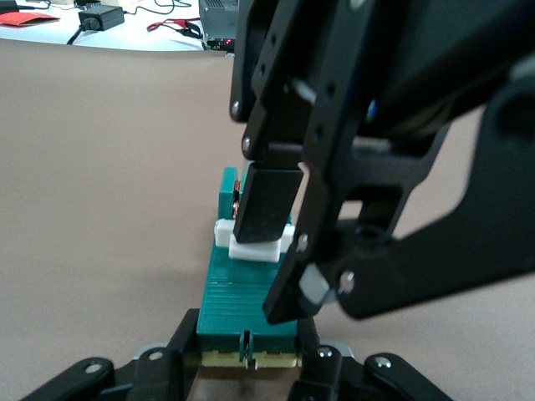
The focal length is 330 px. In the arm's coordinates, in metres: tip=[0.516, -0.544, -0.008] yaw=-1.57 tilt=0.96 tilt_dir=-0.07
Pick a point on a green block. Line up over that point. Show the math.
Green block: at (237, 291)
Where the gripper would land: (249, 326)
Gap right in the picture ≈ -0.007 m
Gap up in the picture ≈ 0.000 m
Picture right, in the arm's axes = (cos(yaw), sin(yaw)) = (cos(-1.57), sin(-1.57)) = (0.001, -1.000)
Picture up, in the arm's axes = (-sin(yaw), cos(yaw)) = (1.000, 0.001)
Move = gap right * picture right + gap up * picture up = -0.007 * (0.001, -1.000) + 0.000 * (1.000, 0.001) = (0.000, 0.007) m
New position = tip + move = (0.516, -0.544) + (0.000, 0.007) = (0.516, -0.537) m
Length of the move = sqrt(0.000^2 + 0.007^2) = 0.007 m
Lined up to begin with (within 0.02 m)? 0.007 < 0.02, so yes
